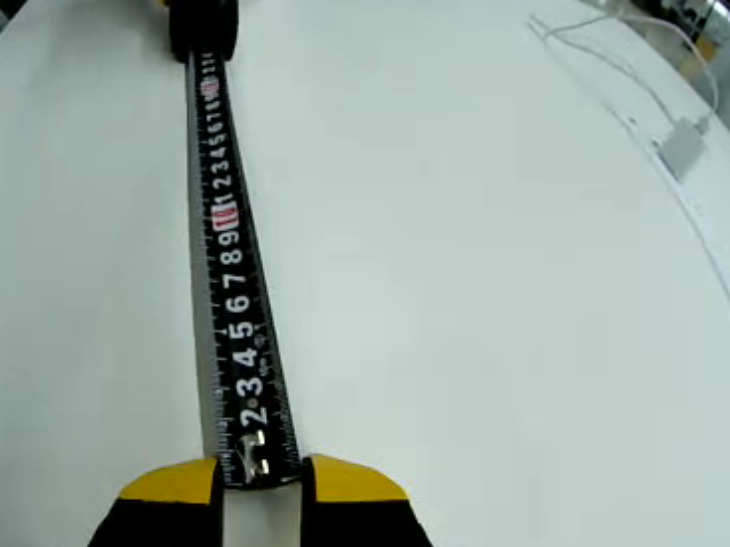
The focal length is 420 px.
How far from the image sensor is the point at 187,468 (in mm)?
88

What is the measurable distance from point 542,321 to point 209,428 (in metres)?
0.147

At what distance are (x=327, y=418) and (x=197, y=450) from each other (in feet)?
0.146

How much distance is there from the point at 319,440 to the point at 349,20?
0.291m

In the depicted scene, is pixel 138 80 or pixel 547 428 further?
pixel 138 80

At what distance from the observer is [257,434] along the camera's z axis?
0.385 feet

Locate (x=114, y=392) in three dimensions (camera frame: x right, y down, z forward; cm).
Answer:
(-8.3, 4.3, 12.1)

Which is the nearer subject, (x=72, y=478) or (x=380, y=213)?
(x=72, y=478)

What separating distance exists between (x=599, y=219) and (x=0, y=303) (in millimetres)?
315

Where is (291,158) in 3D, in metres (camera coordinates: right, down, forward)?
(-0.034, -0.055, 0.193)

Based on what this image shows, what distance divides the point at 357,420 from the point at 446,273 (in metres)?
0.075

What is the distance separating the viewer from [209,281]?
0.148 meters

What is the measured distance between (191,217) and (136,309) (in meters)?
0.048

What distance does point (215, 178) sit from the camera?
175 mm

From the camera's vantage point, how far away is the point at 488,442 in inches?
5.87

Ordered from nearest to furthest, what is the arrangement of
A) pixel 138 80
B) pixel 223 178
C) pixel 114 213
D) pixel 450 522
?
1. pixel 450 522
2. pixel 114 213
3. pixel 223 178
4. pixel 138 80

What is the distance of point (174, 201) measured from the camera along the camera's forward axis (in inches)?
6.50

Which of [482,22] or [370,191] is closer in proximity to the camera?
[370,191]

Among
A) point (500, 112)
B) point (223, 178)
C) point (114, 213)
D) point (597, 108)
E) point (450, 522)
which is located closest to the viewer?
point (450, 522)

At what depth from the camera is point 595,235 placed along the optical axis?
225 millimetres

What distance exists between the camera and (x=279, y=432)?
119 millimetres

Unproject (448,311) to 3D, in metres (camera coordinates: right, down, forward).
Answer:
(0.035, 0.016, 0.173)

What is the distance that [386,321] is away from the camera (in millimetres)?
163
